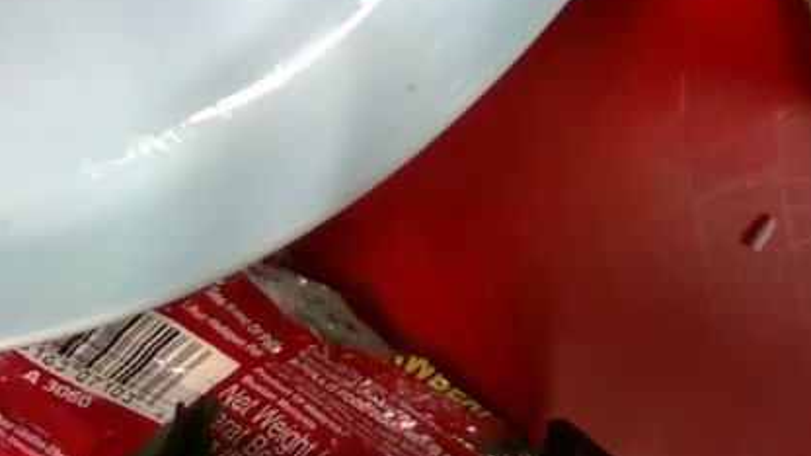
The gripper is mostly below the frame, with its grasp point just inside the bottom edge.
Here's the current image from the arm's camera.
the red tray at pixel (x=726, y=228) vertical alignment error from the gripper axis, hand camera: up: 3.2 centimetres
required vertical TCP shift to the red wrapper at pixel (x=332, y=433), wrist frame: up: 0.6 centimetres
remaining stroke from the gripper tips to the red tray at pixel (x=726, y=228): 1.1 centimetres
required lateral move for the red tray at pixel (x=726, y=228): right
